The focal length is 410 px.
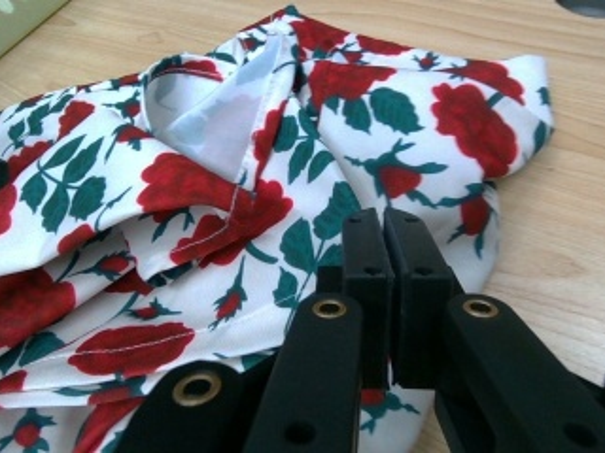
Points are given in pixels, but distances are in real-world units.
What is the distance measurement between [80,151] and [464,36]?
18.5 cm

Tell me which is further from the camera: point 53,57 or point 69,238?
point 53,57

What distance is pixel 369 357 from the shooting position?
3.14 inches

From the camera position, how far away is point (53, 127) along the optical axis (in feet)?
0.783

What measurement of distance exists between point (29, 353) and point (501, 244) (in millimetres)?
171

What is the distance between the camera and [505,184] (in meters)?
0.158

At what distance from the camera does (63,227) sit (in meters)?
0.134

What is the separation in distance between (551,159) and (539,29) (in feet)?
0.276

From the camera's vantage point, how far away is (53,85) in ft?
0.882

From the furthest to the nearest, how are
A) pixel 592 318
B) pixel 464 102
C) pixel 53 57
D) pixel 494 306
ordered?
pixel 53 57, pixel 464 102, pixel 592 318, pixel 494 306

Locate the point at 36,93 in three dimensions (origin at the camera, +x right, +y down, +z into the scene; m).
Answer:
(-0.164, -0.083, 0.269)

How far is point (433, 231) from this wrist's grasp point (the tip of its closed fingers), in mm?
34

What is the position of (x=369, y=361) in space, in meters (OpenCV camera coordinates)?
(0.013, 0.027, 0.080)

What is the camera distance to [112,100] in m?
0.241

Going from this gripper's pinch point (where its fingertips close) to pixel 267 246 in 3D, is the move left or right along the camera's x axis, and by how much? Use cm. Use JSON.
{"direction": "left", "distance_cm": 3.1}

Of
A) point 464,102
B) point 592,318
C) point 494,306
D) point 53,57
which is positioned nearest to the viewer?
point 494,306

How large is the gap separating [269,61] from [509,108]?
0.316 feet

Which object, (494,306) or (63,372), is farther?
(63,372)

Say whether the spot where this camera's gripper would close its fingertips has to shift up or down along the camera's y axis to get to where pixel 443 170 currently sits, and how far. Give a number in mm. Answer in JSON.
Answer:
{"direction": "up", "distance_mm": 26}

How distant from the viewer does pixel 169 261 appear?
0.146m

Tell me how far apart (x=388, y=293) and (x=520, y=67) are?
0.452 ft

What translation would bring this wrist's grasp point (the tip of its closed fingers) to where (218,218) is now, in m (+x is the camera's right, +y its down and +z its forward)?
(-0.047, -0.009, 0.031)

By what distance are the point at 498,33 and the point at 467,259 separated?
13.8cm

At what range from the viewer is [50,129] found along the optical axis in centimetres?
23.9

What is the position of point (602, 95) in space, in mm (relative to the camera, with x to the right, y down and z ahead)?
(131, -58, 168)

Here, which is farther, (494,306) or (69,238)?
(69,238)

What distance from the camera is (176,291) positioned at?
15.4cm
